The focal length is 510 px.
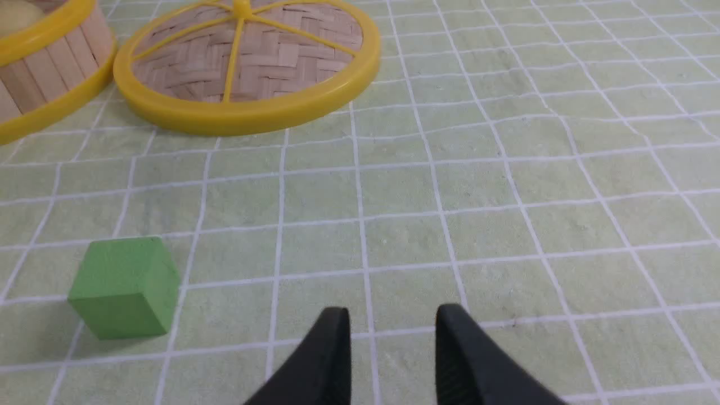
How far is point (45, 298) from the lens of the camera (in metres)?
0.268

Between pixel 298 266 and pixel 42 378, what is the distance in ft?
0.421

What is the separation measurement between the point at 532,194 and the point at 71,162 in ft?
1.002

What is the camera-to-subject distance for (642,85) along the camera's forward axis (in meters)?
0.390

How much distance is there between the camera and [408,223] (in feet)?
0.972

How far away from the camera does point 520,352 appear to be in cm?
23.5

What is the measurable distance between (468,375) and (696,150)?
0.322 m

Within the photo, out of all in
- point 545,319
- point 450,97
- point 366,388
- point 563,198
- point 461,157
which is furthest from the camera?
point 450,97

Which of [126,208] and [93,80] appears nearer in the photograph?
[126,208]

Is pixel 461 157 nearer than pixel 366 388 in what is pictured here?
No

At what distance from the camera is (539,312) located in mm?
250

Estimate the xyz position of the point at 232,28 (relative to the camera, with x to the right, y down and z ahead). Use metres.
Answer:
(-0.111, -0.147, 0.410)

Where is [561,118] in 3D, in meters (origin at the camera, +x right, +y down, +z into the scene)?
(0.135, -0.066, 0.363)

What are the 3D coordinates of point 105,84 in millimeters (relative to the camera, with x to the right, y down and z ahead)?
(-217, -105, 420)

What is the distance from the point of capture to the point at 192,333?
0.250 metres

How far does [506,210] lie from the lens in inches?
11.82

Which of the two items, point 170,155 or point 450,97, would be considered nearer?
point 170,155

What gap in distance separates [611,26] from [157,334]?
445mm

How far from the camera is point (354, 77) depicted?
388 millimetres

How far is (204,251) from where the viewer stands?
288mm

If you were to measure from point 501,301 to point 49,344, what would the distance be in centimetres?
22.2

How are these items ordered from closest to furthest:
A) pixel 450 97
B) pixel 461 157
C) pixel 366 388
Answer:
pixel 366 388 < pixel 461 157 < pixel 450 97

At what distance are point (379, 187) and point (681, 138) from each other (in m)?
0.206
